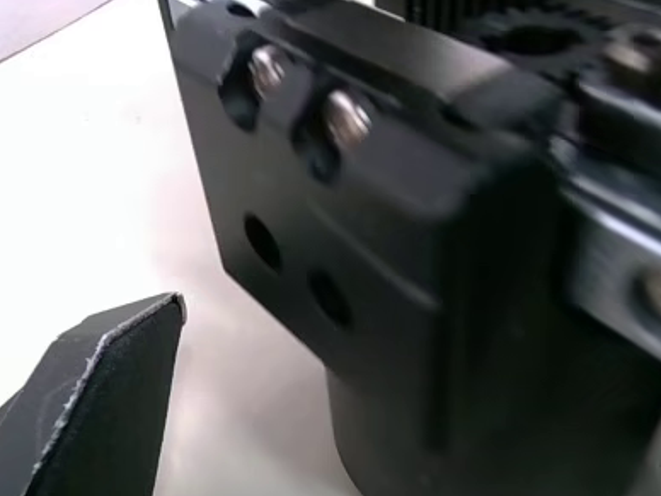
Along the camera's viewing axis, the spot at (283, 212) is 6.9 cm out.
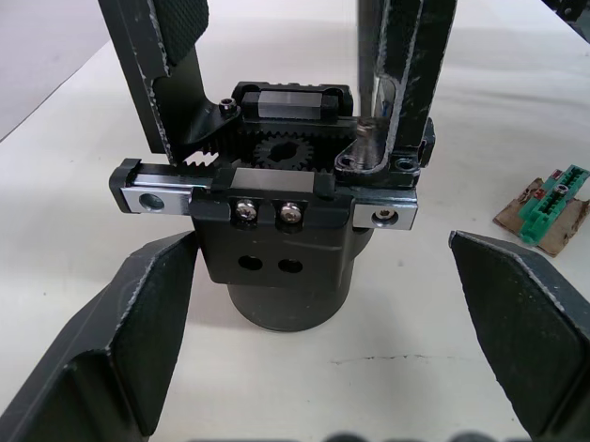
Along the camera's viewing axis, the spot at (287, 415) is 11.0 cm out.
